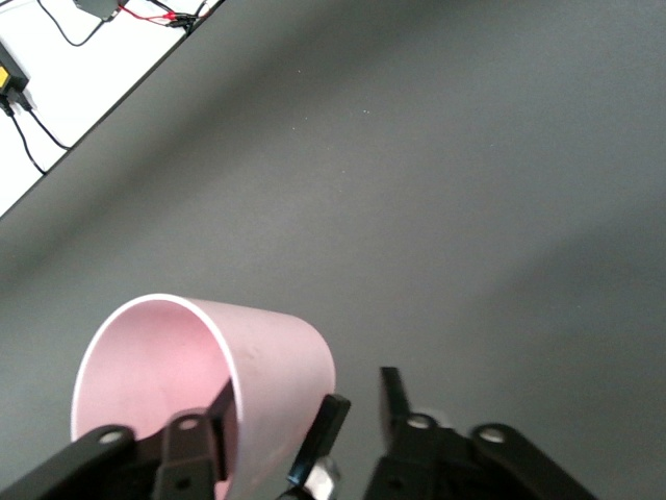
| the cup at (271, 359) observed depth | 5.4 in |
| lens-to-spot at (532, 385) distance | 19.7 in |
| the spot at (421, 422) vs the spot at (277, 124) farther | the spot at (277, 124) |
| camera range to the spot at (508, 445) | 4.0 in |
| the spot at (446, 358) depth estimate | 20.8 in |
